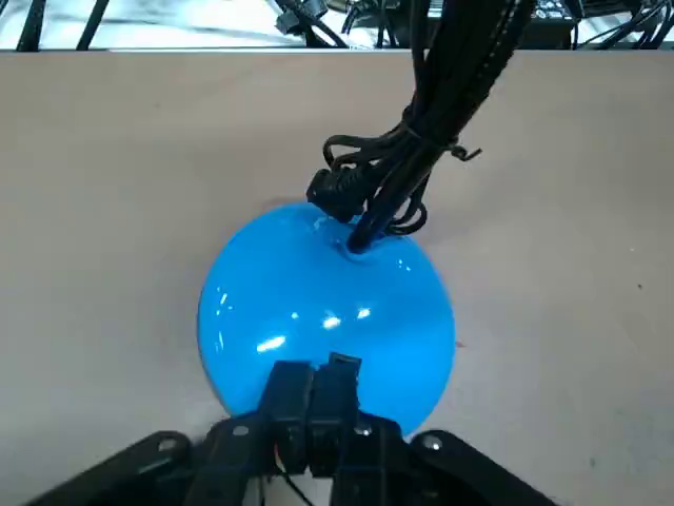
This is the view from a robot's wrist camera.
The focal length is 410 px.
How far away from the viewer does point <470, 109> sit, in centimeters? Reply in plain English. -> Point <470, 109> has a depth from the camera of 13.1 centimeters.
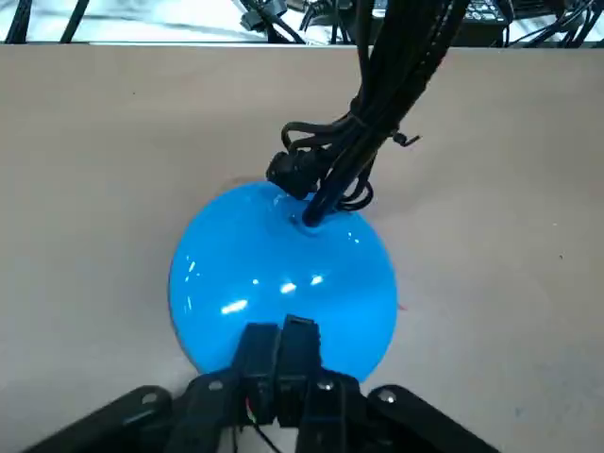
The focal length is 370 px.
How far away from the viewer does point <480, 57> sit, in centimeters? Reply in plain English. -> Point <480, 57> has a depth from the camera of 39.9 centimeters.
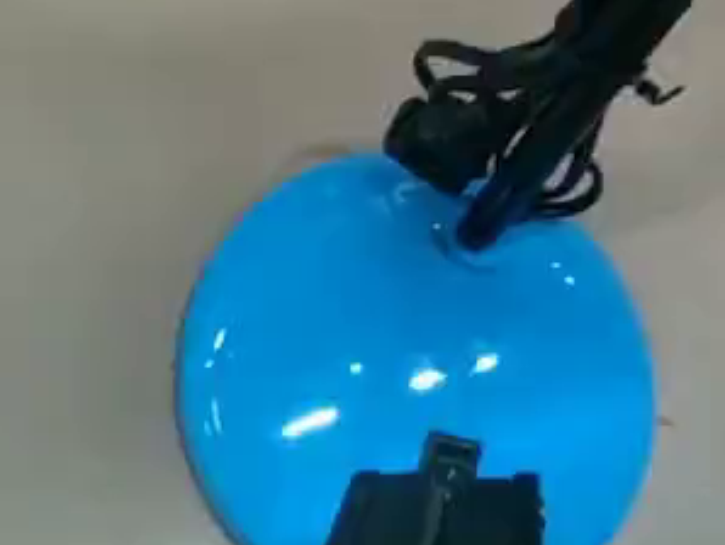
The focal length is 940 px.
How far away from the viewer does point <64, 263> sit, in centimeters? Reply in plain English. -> Point <64, 263> has a depth from the camera of 27.0 centimeters.
